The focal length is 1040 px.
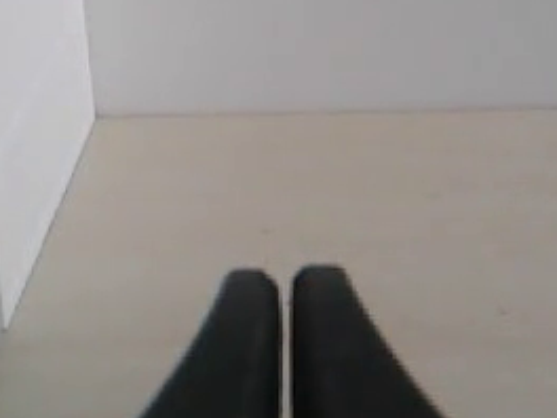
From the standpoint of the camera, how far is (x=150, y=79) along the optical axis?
681 mm

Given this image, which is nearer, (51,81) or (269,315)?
(269,315)

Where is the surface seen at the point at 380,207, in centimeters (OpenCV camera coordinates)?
(5.7, -0.1, 58.4)

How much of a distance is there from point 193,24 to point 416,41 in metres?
0.145

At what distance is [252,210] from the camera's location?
58.6 cm

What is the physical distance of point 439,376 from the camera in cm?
46.2

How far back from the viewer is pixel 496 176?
2.009ft

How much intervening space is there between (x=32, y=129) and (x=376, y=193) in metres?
0.195

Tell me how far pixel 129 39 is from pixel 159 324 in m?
0.235

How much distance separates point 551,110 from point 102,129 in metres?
0.296

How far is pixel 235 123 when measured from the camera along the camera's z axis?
0.686 metres

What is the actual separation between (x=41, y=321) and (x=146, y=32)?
0.230m

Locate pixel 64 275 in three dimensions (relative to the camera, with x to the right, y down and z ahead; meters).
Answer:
(-0.108, 0.033, 0.538)

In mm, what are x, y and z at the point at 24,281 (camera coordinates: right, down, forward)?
(-126, 35, 529)

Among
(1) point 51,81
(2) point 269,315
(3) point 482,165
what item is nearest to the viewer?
(2) point 269,315

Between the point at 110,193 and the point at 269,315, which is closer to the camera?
the point at 269,315

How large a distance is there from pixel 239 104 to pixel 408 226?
174 mm

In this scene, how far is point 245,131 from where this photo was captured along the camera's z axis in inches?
26.48

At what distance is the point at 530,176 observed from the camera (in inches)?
24.05

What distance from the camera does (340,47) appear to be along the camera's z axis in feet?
2.180

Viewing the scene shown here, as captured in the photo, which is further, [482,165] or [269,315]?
[482,165]

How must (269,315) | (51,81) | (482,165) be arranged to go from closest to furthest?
(269,315)
(51,81)
(482,165)

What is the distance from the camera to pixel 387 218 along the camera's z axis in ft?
1.887
